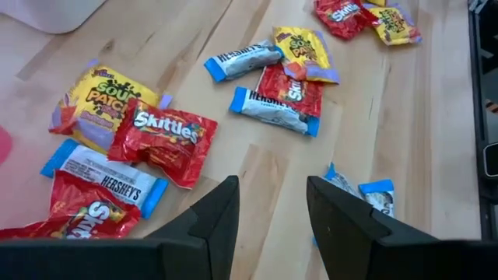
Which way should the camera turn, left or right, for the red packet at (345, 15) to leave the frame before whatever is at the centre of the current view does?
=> left
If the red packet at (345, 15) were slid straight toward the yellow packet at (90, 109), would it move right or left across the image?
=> left
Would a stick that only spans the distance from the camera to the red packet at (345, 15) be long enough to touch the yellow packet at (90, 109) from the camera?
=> yes
